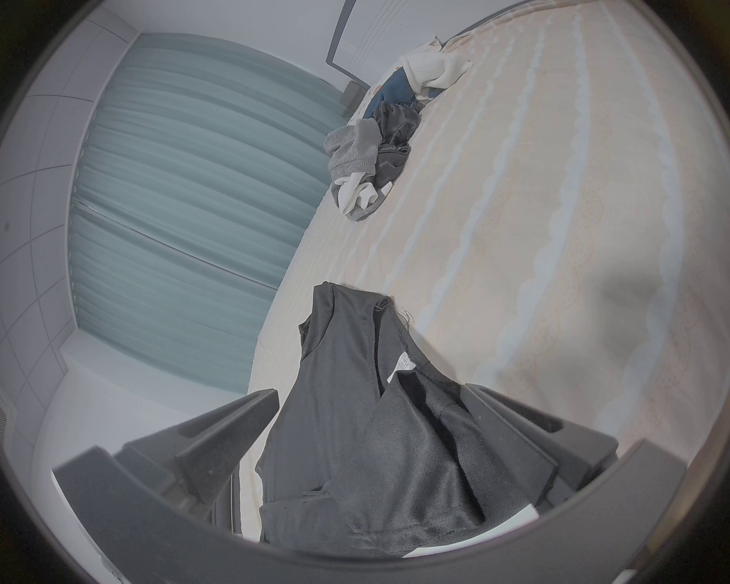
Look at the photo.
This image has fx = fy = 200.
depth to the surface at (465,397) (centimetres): 8.5
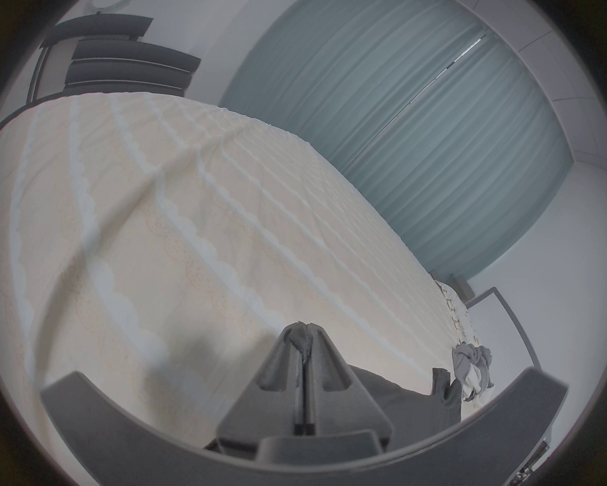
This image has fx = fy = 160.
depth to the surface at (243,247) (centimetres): 15.9
